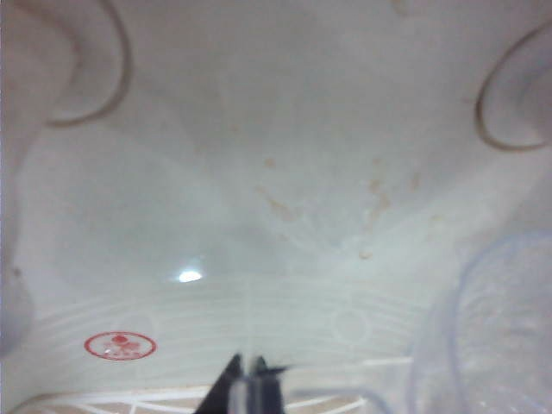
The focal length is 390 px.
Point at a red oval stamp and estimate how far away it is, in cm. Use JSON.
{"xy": [119, 346], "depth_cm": 15.5}
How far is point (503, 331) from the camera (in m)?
0.17
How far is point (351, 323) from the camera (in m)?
0.16
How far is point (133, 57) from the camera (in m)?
0.07
